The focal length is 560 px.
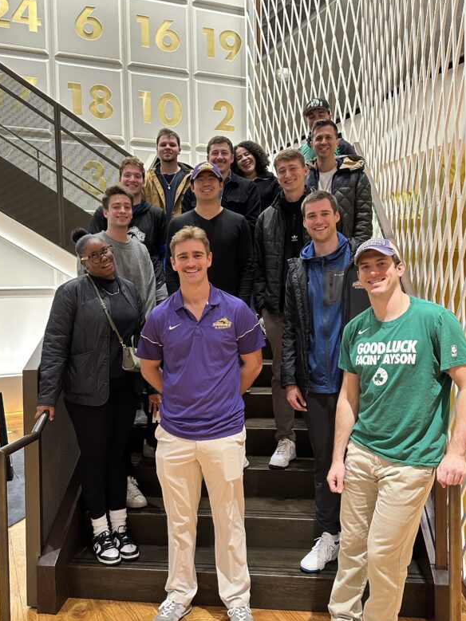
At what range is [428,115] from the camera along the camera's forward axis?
2674mm

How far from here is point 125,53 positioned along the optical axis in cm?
629

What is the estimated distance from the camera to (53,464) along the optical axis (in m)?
2.39

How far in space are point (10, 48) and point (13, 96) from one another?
1.66 metres

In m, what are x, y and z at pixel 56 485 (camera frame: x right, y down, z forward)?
(-0.76, 0.75, 2.40)

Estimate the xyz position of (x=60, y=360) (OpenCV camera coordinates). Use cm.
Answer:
(-66, 19, 214)

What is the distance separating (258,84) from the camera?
6.35 meters

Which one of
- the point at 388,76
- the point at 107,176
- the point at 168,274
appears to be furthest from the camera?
the point at 107,176

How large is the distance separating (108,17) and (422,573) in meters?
6.20

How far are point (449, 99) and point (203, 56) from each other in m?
4.91

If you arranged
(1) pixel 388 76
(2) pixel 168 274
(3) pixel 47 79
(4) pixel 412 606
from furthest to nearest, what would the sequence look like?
(3) pixel 47 79
(1) pixel 388 76
(2) pixel 168 274
(4) pixel 412 606

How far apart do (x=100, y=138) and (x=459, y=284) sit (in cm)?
354

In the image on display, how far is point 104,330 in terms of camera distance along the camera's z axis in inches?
86.8

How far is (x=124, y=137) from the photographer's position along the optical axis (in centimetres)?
633

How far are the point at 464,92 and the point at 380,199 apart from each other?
34.4 inches

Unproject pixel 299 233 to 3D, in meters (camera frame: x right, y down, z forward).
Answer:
(0.30, -0.35, 2.56)

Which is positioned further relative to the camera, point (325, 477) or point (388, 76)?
point (388, 76)

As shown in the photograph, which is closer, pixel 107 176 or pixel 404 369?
pixel 404 369

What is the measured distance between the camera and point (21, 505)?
11.2 ft

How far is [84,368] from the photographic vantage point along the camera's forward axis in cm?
217

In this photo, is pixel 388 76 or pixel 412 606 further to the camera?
pixel 388 76

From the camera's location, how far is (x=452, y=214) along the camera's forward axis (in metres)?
2.66

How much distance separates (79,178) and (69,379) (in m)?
2.95
